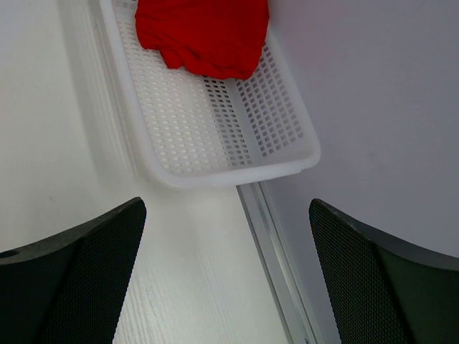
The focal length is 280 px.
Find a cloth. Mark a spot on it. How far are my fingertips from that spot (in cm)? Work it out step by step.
Where the fingertips would meet: at (225, 205), depth ≈ 14.9 cm
Cloth: at (214, 37), depth ≈ 43.7 cm
Ahead = object depth - fingertip depth = 43.7 - 14.9 = 28.8 cm
Right of the fingertips ≈ -2.3 cm
Down from the fingertips ≈ -22.8 cm
Distance = √(ahead² + right² + down²) = √(28.8² + (-2.3)² + (-22.8)²) = 36.8 cm
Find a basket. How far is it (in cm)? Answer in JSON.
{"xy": [206, 132], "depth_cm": 42.9}
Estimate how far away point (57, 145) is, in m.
0.32
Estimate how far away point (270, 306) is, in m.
0.38
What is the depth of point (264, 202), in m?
0.45
